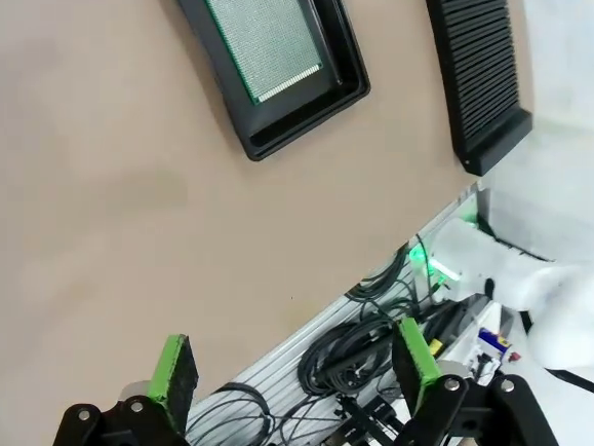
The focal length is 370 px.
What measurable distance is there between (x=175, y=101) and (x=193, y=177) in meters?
0.07

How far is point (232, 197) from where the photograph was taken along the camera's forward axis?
33.2cm

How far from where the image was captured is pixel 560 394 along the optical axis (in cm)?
157.0

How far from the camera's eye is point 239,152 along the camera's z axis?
31.9 centimetres

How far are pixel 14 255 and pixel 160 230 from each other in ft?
0.43

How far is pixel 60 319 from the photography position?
275 millimetres

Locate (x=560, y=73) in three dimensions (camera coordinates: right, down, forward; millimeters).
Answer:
(1114, -633, 1199)

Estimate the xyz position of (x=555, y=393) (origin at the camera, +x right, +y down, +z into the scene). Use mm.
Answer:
(1473, 973, 1595)

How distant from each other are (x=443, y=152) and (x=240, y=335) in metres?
0.35

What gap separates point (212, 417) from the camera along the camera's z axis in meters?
0.62

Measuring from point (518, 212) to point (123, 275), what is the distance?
6.676ft

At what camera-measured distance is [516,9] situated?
1.533 ft

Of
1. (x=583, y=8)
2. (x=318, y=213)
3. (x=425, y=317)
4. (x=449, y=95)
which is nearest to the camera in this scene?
(x=318, y=213)

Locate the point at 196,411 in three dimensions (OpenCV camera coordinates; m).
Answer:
(-0.181, 0.337, 0.592)

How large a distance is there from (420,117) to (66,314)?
17.27 inches

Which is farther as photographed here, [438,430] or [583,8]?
[583,8]

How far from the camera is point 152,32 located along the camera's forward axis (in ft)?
0.80

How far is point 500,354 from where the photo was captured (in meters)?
0.93

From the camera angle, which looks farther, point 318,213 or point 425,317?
point 425,317

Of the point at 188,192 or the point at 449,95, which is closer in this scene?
the point at 188,192

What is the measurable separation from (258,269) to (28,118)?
25.7cm

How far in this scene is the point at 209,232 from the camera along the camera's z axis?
33.1 cm

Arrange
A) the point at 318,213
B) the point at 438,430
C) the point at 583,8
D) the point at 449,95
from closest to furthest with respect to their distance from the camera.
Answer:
the point at 438,430 → the point at 318,213 → the point at 449,95 → the point at 583,8
